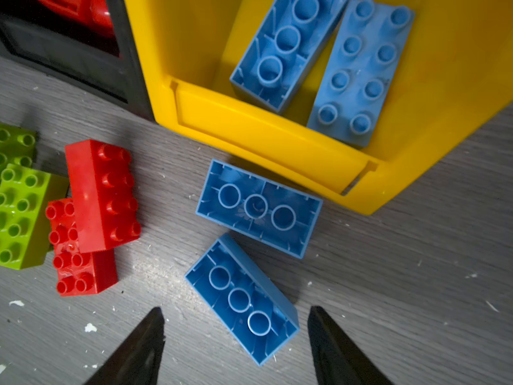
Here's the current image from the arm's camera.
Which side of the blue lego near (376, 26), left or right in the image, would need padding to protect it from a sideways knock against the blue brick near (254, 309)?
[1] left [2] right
[1]
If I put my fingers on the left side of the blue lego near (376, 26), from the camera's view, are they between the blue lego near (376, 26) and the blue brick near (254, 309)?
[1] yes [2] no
[1]
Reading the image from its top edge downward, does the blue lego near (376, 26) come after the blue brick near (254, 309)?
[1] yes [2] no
[2]
